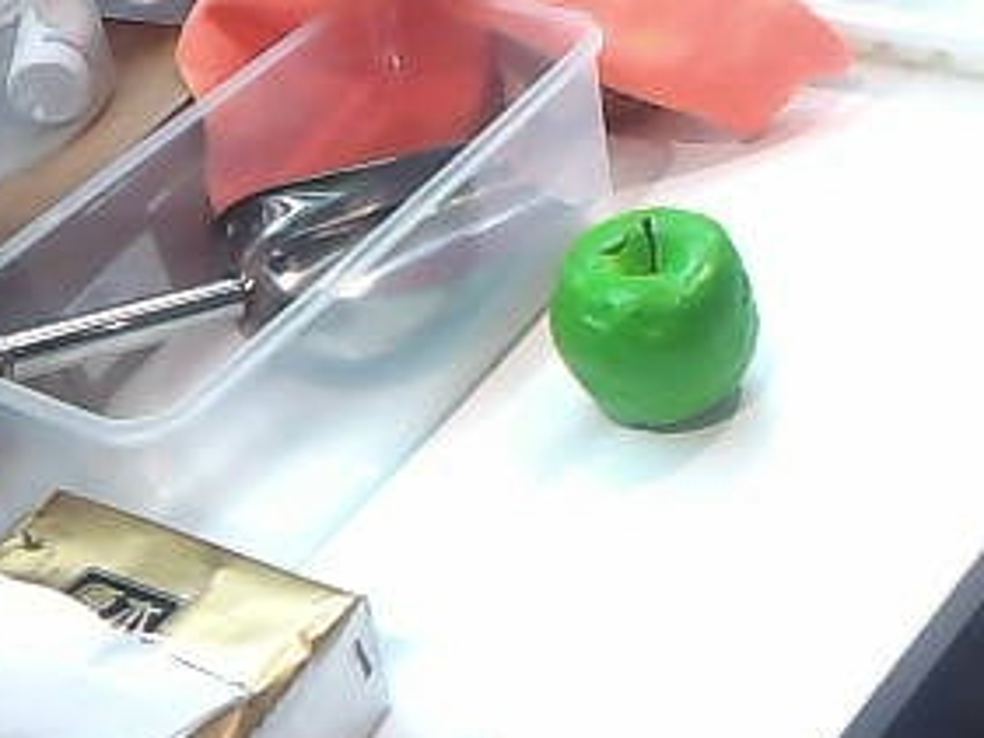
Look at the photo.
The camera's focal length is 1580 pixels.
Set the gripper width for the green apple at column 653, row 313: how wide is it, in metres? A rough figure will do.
0.08 metres or so.

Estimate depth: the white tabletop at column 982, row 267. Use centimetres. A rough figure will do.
Roughly 67 centimetres from the viewpoint.

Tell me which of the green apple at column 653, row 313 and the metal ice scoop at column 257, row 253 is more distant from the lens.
The metal ice scoop, I'd say.

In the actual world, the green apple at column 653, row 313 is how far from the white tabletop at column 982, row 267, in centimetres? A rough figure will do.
~17 centimetres

